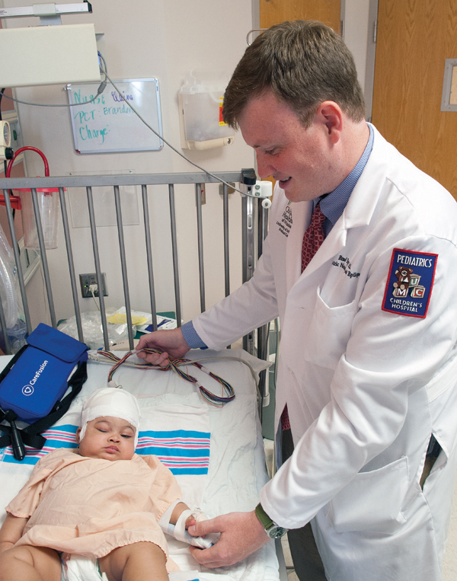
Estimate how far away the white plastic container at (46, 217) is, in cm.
230.7
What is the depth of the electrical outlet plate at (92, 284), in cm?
288.1
